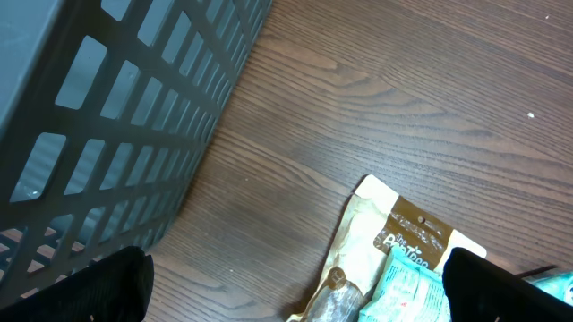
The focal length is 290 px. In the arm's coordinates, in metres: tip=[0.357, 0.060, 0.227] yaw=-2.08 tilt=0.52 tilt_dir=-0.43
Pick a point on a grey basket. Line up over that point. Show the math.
Grey basket: pixel (128, 54)
Going straight down, the gripper lands at: (296, 203)
Gap right in the picture ≈ -0.071 m
Gap up in the picture ≈ 0.083 m
Picture right, in the arm's axes = (cos(yaw), sin(yaw)) = (cos(-2.08), sin(-2.08)) = (-0.487, -0.873)
Picture up, in the arm's axes = (-sin(yaw), cos(yaw)) = (0.873, -0.487)
Move = gap right · picture right + gap up · picture up = -0.071 · (-0.487, -0.873) + 0.083 · (0.873, -0.487) = (0.107, 0.022) m
Goal = tip + move = (0.357, 0.060) + (0.107, 0.022) = (0.464, 0.082) m
Length of the move = √(0.107² + 0.022²) = 0.109 m
Lined up to begin with (within 0.02 m)? 0.109 ≥ 0.02, so no
